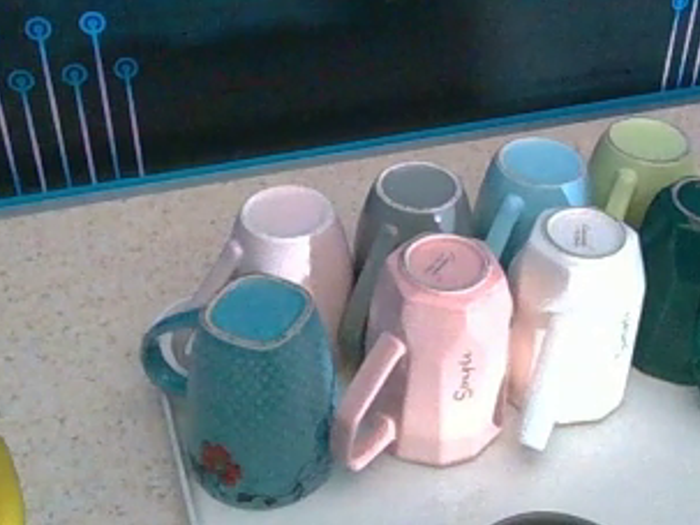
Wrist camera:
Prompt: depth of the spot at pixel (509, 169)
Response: The spot at pixel (509, 169) sits about 54.7 centimetres away.

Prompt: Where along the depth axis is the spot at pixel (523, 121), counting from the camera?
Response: That's 80.9 centimetres.

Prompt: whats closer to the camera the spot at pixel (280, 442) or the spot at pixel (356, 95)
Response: The spot at pixel (280, 442).

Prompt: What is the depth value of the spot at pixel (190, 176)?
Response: That's 74.7 centimetres.

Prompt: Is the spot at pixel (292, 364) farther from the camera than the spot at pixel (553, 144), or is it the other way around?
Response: Farther: the spot at pixel (553, 144)

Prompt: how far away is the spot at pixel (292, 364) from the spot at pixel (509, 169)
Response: Around 19.2 centimetres, point to point.

